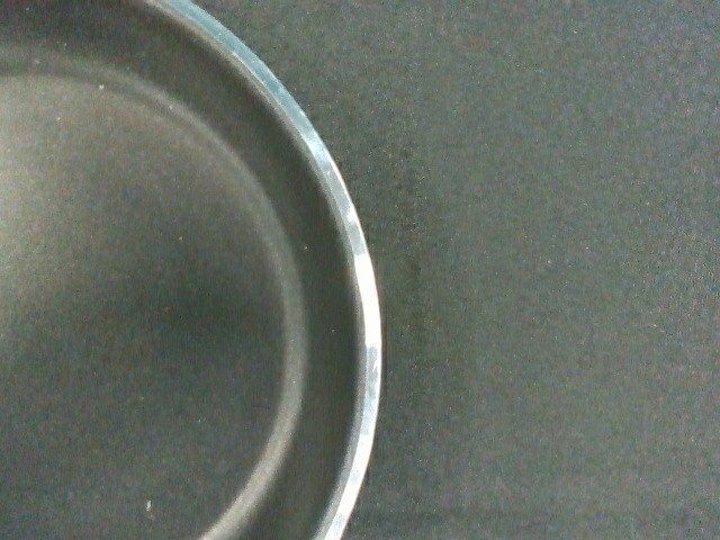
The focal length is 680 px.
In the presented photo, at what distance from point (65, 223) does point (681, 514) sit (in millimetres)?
228

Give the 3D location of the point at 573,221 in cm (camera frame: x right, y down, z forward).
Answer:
(7.1, -1.7, 23.1)

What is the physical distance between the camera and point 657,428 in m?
0.233

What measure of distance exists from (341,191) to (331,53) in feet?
0.204

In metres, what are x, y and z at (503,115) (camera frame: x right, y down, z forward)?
(0.048, -0.052, 0.230)

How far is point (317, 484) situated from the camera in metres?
0.208

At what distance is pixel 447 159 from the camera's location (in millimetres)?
231

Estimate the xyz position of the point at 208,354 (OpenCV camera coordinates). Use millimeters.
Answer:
(-51, 28, 229)

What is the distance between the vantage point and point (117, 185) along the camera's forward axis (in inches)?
8.96

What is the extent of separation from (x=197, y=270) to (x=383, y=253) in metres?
0.062

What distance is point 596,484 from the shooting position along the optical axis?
233mm

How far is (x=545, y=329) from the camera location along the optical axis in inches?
9.14

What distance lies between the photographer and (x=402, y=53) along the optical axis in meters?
0.230

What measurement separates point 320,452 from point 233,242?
74 millimetres

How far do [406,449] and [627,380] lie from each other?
0.078 meters

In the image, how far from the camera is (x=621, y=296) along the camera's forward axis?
0.759ft

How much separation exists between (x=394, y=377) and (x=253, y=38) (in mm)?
124

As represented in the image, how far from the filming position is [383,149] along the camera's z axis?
0.759 feet
